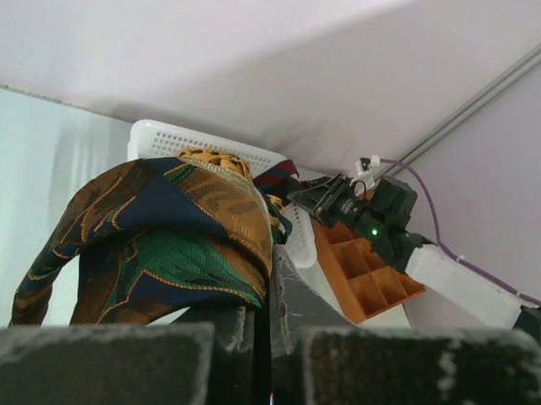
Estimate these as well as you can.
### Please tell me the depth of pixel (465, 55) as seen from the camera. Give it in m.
0.868 m

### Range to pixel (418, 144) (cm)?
111.5 cm

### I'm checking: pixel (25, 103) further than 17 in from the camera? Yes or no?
yes

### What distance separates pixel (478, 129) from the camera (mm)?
999 mm

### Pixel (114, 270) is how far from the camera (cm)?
10.1 cm

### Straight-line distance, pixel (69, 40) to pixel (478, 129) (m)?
0.919 m

